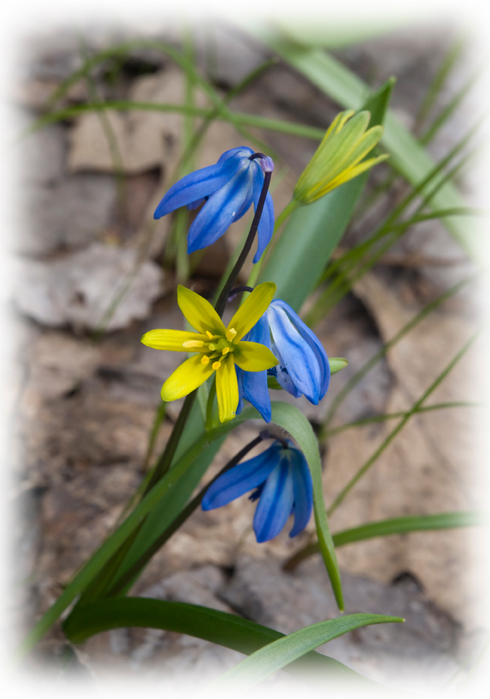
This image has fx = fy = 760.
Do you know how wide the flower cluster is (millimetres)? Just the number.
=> 34
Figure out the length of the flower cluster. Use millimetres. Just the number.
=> 77
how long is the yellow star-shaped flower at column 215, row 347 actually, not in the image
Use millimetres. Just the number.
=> 30
